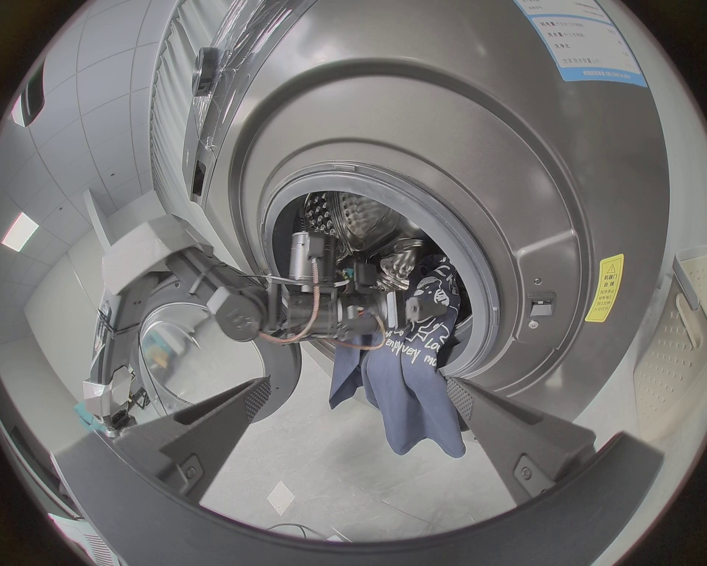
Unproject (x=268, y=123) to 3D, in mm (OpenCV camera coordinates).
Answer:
(-77, -144, 134)

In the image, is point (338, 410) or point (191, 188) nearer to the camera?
point (191, 188)

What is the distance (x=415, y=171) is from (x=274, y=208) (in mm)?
158

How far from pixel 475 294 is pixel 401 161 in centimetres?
11.0

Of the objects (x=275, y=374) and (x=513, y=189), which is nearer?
(x=513, y=189)

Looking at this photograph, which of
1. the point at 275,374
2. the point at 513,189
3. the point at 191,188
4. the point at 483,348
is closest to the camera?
the point at 513,189

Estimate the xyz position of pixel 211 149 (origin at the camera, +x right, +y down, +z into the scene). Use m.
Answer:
(-0.188, -0.176, 0.183)

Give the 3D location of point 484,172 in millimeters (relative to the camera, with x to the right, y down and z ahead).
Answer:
(75, -63, 87)

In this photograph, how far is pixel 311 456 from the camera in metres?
0.49

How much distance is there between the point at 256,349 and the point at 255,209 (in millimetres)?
263

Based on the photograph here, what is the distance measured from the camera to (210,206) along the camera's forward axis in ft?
0.97

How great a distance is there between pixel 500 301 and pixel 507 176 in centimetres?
9.1

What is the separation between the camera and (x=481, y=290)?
12.5cm

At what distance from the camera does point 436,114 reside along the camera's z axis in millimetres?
79

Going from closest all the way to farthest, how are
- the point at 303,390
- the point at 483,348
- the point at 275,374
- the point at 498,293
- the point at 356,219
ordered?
1. the point at 498,293
2. the point at 483,348
3. the point at 275,374
4. the point at 356,219
5. the point at 303,390

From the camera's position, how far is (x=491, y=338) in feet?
0.47

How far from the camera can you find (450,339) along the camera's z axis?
10.13 inches

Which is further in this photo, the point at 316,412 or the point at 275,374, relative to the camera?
the point at 316,412

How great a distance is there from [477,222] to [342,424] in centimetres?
69.7

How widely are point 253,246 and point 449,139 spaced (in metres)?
0.32

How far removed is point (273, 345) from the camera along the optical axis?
355 millimetres

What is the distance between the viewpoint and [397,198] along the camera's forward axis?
0.404 feet

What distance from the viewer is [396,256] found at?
0.53 metres
